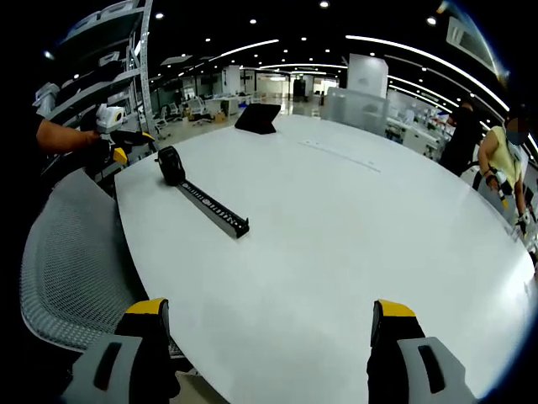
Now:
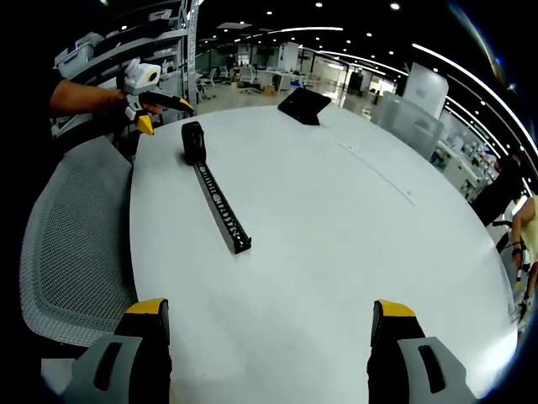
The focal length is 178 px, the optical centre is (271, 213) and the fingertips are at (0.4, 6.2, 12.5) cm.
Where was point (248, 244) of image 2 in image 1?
[246, 226]
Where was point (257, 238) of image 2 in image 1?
[252, 222]
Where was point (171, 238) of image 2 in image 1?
[171, 242]
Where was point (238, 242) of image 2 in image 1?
[237, 227]
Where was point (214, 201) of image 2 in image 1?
[205, 204]
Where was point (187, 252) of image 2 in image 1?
[190, 248]
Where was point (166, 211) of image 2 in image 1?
[160, 224]
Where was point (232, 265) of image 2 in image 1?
[235, 248]
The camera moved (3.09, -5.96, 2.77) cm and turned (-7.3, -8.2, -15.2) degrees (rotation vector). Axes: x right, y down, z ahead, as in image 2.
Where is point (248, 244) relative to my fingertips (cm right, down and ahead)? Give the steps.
Match in image 1: (246, 226)
Lens distortion: small
With the camera's turn undone = (246, 226) rotated by (7.3, 8.2, 15.2) degrees = (272, 200)
Disparity in y = 200 - 244 = -44 px
Pixels from centre = 200 - 213 = -13 px
Depth = (focal length * move down - pixels from centre * move ahead) / disparity = (178 * (-5.96) - (-13) * 2.77) / (-44) = (-1060.88 - (-36.01)) / (-44) = -1024.87 / (-44) = 23.3 cm
Right of the camera = (x - centre x) * depth / focal length = (248 - 271) * 23.3 / 178 = -3.0 cm
Down from the camera = (y - centre y) * depth / focal length = (244 - 213) * 23.3 / 178 = 4.1 cm
Offset = (right, down, depth) - fingertips = (-3.0, 4.1, 23.3) - (0.4, 6.2, 12.5) = (-3.4, -2.1, 10.8) cm
Between the fingers? no
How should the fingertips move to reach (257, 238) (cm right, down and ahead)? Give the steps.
Match in image 1: (252, 222)
Lens distortion: small
With the camera's turn undone = (252, 222) rotated by (7.3, 8.2, 15.2) degrees = (279, 198)
Disparity in y = 198 - 238 = -40 px
Pixels from centre = 198 - 213 = -15 px
Depth = (focal length * move down - pixels from centre * move ahead) / disparity = (178 * (-5.96) - (-15) * 2.77) / (-40) = (-1060.88 - (-41.55)) / (-40) = -1019.33 / (-40) = 25.5 cm
Right of the camera = (x - centre x) * depth / focal length = (257 - 271) * 25.5 / 178 = -2.0 cm
Down from the camera = (y - centre y) * depth / focal length = (238 - 213) * 25.5 / 178 = 3.6 cm
Offset = (right, down, depth) - fingertips = (-2.0, 3.6, 25.5) - (0.4, 6.2, 12.5) = (-2.4, -2.6, 13.0) cm
Between the fingers? no
